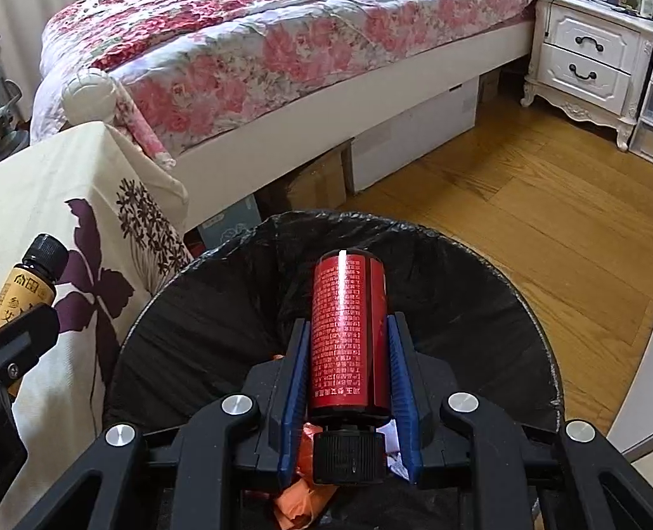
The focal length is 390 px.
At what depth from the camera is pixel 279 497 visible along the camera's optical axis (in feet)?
0.762

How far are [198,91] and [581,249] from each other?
3.389 ft

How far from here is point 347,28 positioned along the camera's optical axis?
729 mm

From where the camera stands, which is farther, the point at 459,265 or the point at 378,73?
the point at 378,73

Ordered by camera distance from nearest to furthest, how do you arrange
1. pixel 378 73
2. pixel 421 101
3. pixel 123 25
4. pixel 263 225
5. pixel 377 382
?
pixel 377 382 < pixel 263 225 < pixel 123 25 < pixel 378 73 < pixel 421 101

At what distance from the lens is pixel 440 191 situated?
1.148 meters

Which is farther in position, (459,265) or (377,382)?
(459,265)

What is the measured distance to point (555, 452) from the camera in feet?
0.202

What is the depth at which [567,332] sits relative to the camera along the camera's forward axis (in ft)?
2.550

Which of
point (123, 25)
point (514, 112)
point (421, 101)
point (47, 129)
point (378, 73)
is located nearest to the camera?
point (47, 129)

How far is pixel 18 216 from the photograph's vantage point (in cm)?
22.6

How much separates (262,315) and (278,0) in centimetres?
67.3

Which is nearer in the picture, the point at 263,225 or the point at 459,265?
the point at 459,265

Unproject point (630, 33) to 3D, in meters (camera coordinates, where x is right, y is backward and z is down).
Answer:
(1.103, -0.896, -0.825)

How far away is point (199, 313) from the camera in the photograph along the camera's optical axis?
269 millimetres

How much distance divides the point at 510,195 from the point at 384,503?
3.644 ft

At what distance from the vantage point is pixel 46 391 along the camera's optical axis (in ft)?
0.458

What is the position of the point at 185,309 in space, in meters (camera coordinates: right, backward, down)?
(-0.100, -0.263, 0.033)

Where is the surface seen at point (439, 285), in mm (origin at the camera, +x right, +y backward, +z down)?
(82, -274, 15)

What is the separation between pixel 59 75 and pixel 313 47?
0.510 meters

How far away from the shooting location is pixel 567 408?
0.657 metres

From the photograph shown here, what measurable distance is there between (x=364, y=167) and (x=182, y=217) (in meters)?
0.719

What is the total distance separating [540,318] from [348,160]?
2.153 ft
